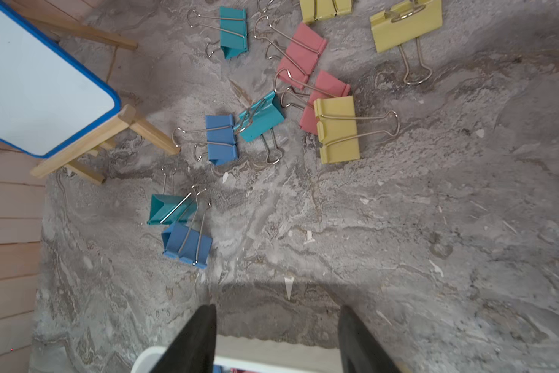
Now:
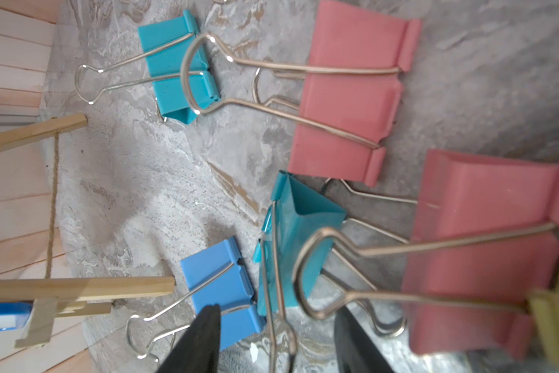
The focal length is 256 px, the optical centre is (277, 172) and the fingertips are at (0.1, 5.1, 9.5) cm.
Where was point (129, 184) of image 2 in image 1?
[163, 90]
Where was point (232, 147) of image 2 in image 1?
[246, 74]
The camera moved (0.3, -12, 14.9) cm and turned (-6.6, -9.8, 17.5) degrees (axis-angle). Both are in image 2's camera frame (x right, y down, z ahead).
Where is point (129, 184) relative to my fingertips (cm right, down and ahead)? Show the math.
Same point in image 1: (163, 90)
Lens distortion: small, but non-square pixels can throw off triangulation
Depth ≈ 24.0 cm
Right of the camera = (x - centre x) × depth / focal length = (129 - 277) × 24.0 / 256 = -13.9 cm
Down from the camera = (y - centre y) × depth / focal length = (184 - 172) × 24.0 / 256 = 1.1 cm
Offset = (right, down, depth) - fingertips = (-13.9, 1.1, 24.0) - (0.1, 5.1, 9.5) = (-14.0, -4.0, 14.5) cm
If I closed now, would that point be between the fingertips? no
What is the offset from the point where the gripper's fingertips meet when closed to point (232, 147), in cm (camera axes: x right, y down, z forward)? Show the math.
Same point in image 1: (246, 74)
Lens distortion: small, but non-square pixels can throw off triangulation
Depth ≈ 14.2 cm
Right of the camera = (x - centre x) × depth / focal length = (232 - 277) × 14.2 / 256 = -2.5 cm
Down from the camera = (y - centre y) × depth / focal length = (147 - 172) × 14.2 / 256 = -1.4 cm
Offset = (right, down, depth) - fingertips = (-2.5, -1.4, 14.2) - (0.1, 5.1, 9.5) = (-2.6, -6.5, 4.7) cm
If I closed now, would that point be between the fingertips? no
